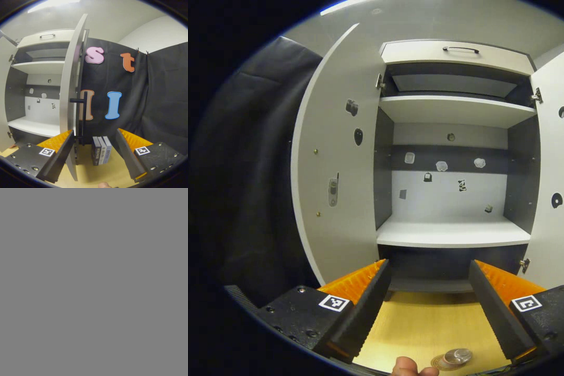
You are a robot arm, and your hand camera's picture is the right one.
From the camera, how far is the white cabinet located at (453,232)?
42.2 centimeters
Work out how far pixel (466,175) is from the white cabinet located at (453,232).
28.4 centimeters
Along the viewing direction, how far away is pixel (466,175)?
57.2 centimeters
How far is pixel (397,315) from where the picture was taken?
39.0 centimeters
How far are pixel (396,192) and pixel (498,117) from each other?
50.8 centimeters
Could you work out the distance between pixel (527,136) and pixel (394,75)?
52.1 centimeters
